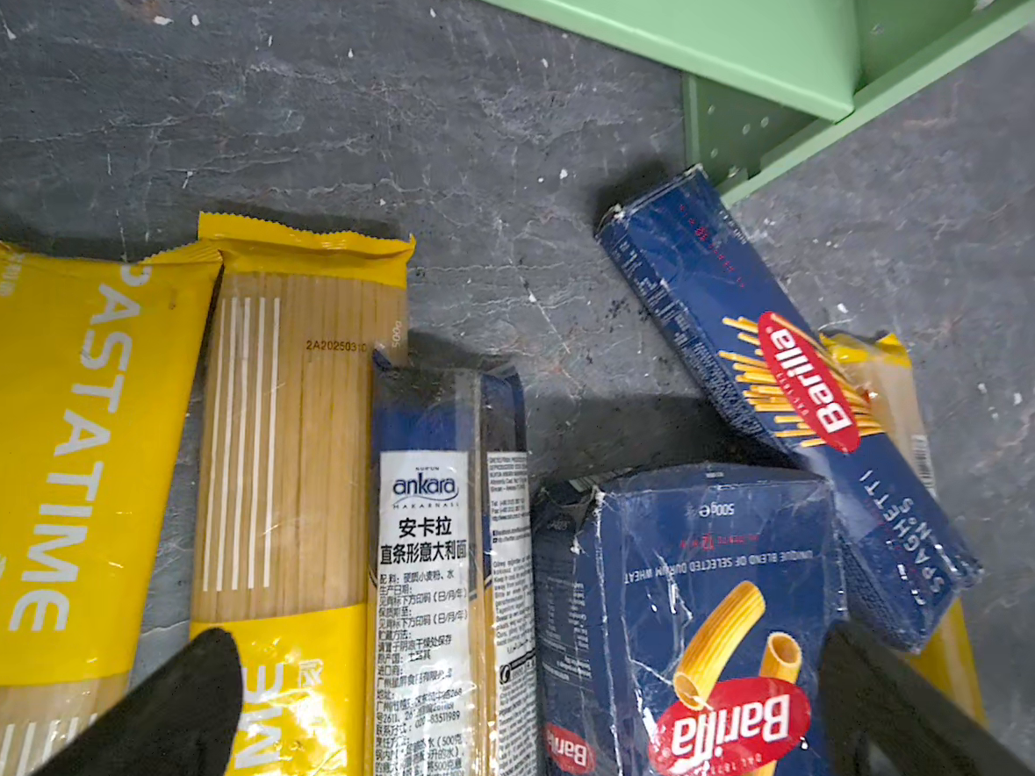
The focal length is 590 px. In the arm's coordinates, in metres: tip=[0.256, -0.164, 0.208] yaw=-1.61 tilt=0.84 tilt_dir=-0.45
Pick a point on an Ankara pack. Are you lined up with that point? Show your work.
Ankara pack: pixel (429, 561)
Going straight down, the gripper lands at: (367, 578)
Gap right in the picture ≈ 0.023 m
Gap up in the picture ≈ 0.006 m
Picture right, in the arm's axes = (cos(yaw), sin(yaw)) = (cos(-1.61), sin(-1.61)) = (-0.039, -0.999)
Picture up, in the arm's axes = (-sin(yaw), cos(yaw)) = (0.999, -0.039)
Move = gap right · picture right + gap up · picture up = 0.023 · (-0.039, -0.999) + 0.006 · (0.999, -0.039) = (0.005, -0.023) m
Target = tip + move = (0.256, -0.164) + (0.005, -0.023) = (0.261, -0.187) m
Distance to move = √(0.005² + (-0.023)²) = 0.024 m
Lined up (within 0.02 m)? 0.024 ≥ 0.02, so no
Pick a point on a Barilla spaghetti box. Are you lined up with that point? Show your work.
Barilla spaghetti box: pixel (785, 394)
Going straight down, the gripper lands at: (367, 578)
Gap right in the picture ≈ 0.211 m
Gap up in the picture ≈ 0.081 m
Picture right, in the arm's axes = (cos(yaw), sin(yaw)) = (cos(-1.61), sin(-1.61)) = (-0.039, -0.999)
Picture up, in the arm's axes = (-sin(yaw), cos(yaw)) = (0.999, -0.039)
Move = gap right · picture right + gap up · picture up = 0.211 · (-0.039, -0.999) + 0.081 · (0.999, -0.039) = (0.073, -0.214) m
Target = tip + move = (0.256, -0.164) + (0.073, -0.214) = (0.329, -0.378) m
Distance to move = √(0.073² + (-0.214)²) = 0.226 m
Lined up (within 0.02 m)? 0.226 ≥ 0.02, so no
